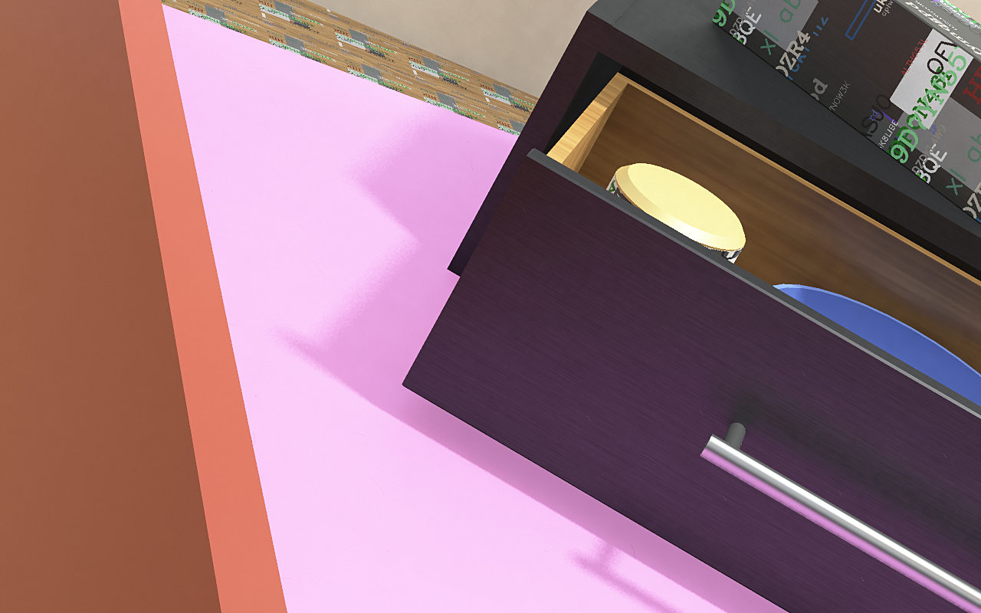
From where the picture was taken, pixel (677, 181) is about 41.7 in away.
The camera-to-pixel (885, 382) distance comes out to 38.9 in.
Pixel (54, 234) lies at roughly 35.7 in from the camera.
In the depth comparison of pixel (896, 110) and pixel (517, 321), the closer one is pixel (517, 321).
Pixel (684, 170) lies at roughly 48.7 in from the camera.
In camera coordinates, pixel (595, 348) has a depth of 40.0 in.
